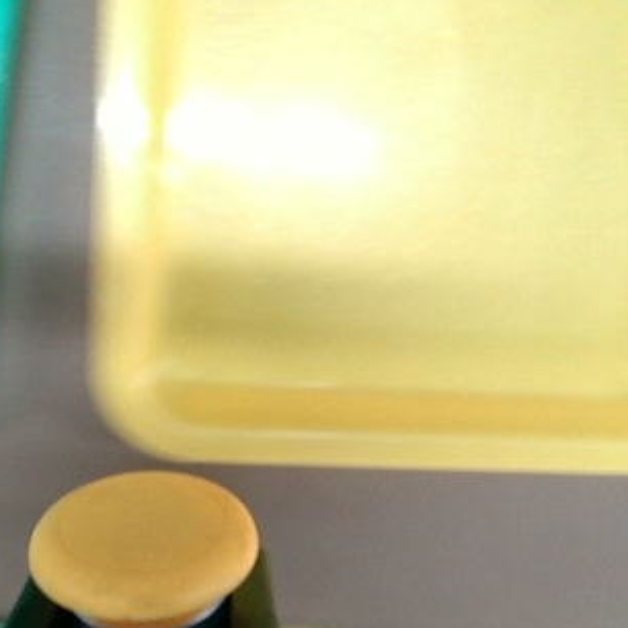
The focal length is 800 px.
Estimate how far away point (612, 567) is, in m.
0.35
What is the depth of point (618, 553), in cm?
34.8
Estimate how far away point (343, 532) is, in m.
0.34
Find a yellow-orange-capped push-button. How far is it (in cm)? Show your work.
Pixel: (138, 551)
Edge pixels: (29, 552), (257, 552)
Apparent size = 257 - 29 = 228 px
Actual size ~ 4.0 cm
Depth = focal length * actual size / apparent size = 800 * 4.0 / 228 = 14.0 cm
